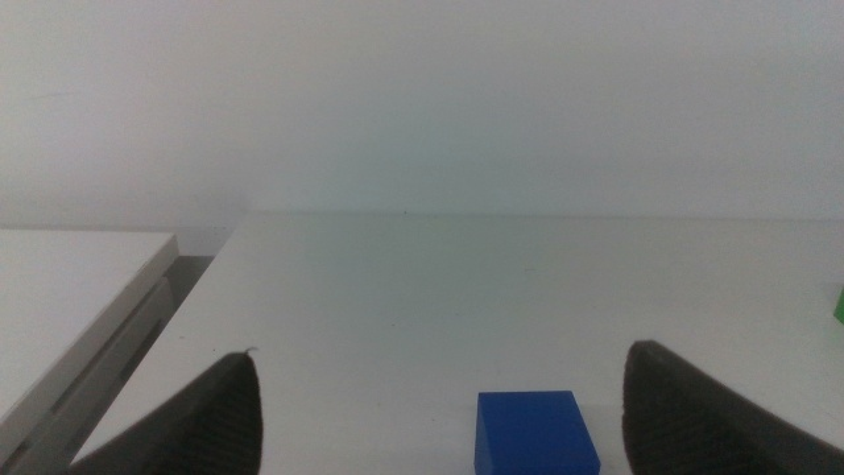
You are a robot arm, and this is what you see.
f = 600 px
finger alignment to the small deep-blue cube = 5.2cm to the right, then 12.0cm down
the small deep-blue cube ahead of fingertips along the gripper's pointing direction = 13.7cm
